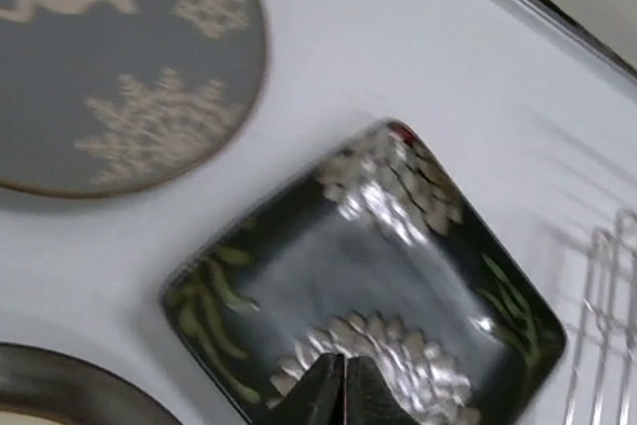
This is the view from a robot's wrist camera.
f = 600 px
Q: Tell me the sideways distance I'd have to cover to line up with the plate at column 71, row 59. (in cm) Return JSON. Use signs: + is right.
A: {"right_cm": -14.5}
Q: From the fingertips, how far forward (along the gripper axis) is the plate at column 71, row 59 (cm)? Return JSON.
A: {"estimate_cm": 20.6}
